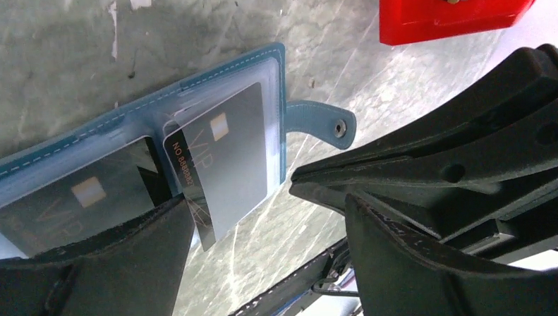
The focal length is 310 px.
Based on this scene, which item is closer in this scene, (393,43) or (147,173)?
(147,173)

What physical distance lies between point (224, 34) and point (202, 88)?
0.083 feet

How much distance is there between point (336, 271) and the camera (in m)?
0.437

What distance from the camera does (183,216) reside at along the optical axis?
5.11 inches

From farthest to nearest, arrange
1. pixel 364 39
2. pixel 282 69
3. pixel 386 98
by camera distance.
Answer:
pixel 386 98 > pixel 364 39 > pixel 282 69

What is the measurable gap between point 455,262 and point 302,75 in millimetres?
139

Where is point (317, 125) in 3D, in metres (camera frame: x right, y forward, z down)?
(0.024, 0.185, -0.019)

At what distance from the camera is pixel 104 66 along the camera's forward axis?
0.346 ft

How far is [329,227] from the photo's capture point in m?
0.359

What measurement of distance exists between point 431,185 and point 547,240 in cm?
5.0

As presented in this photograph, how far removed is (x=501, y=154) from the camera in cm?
11.2

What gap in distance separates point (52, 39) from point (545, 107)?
163 mm

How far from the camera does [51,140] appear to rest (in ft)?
0.342

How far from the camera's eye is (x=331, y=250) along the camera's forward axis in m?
0.407

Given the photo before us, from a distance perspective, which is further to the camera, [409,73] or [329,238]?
[329,238]

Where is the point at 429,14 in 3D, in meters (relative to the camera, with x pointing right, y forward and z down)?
(0.079, 0.159, -0.075)

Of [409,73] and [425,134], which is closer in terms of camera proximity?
[425,134]

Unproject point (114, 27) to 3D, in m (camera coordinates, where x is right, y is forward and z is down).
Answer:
(-0.055, 0.102, -0.044)

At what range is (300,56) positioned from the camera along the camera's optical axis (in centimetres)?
17.3

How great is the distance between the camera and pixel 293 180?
0.167 m

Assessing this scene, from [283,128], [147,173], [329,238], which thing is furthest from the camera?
[329,238]

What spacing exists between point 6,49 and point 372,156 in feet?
0.460

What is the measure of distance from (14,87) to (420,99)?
0.365m
